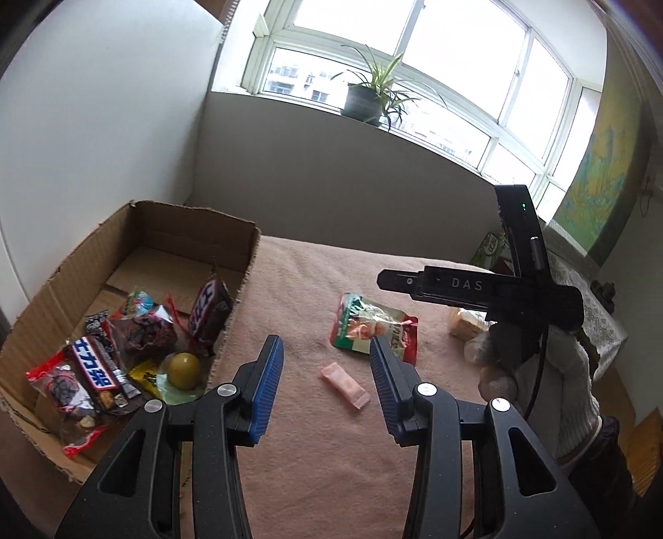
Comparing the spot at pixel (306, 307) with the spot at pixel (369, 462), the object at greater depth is the spot at pixel (306, 307).
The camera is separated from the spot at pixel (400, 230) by 33.9 inches.
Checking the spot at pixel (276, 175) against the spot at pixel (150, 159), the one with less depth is the spot at pixel (150, 159).
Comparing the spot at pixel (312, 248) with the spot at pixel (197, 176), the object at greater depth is the spot at pixel (197, 176).
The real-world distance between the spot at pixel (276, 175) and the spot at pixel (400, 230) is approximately 18.1 inches.
